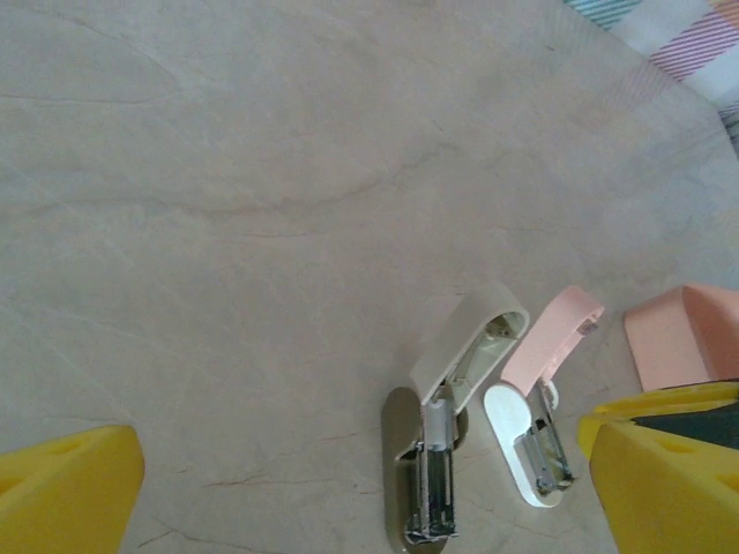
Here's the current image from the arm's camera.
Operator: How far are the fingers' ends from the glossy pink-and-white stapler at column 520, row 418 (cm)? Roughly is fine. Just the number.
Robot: 14
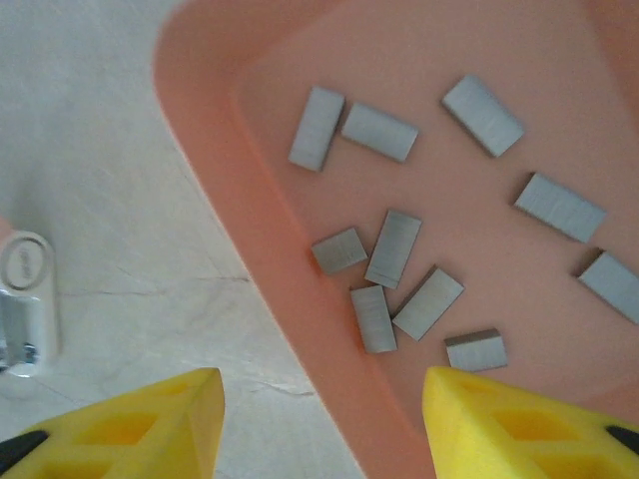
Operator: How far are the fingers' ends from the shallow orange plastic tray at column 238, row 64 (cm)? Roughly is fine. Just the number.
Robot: 11
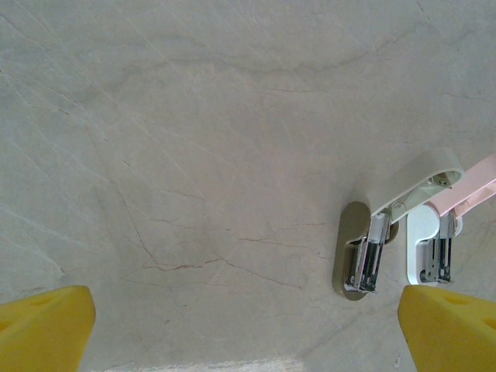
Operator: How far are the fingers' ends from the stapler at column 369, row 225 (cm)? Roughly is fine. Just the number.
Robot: 13
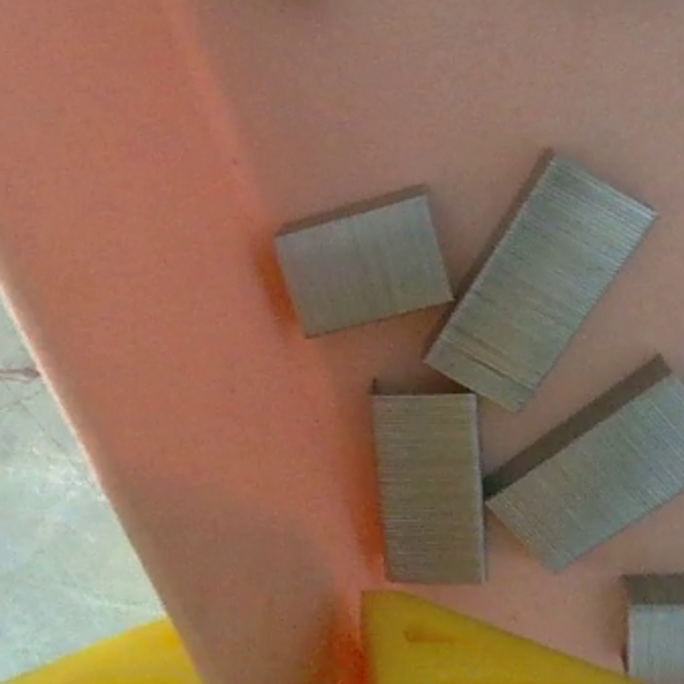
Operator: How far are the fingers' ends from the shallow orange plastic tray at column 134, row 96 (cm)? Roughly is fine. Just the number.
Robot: 6
